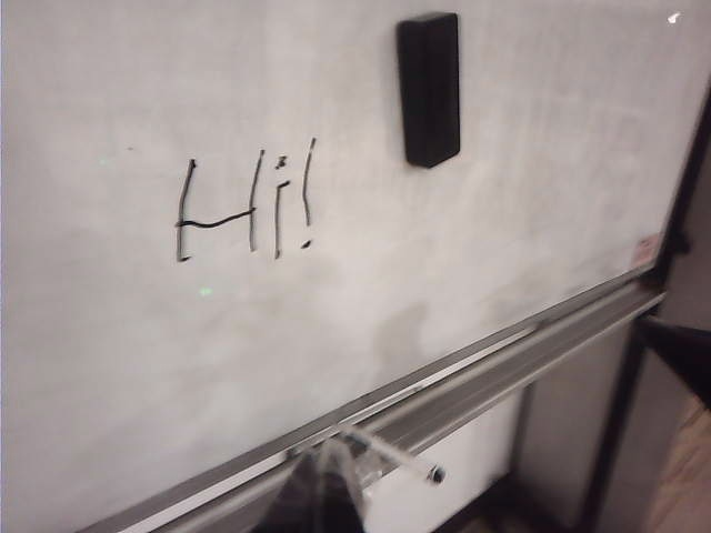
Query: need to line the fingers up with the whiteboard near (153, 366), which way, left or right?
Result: left
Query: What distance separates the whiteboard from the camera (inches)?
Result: 14.9 inches
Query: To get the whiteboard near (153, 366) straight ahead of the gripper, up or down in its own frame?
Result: down
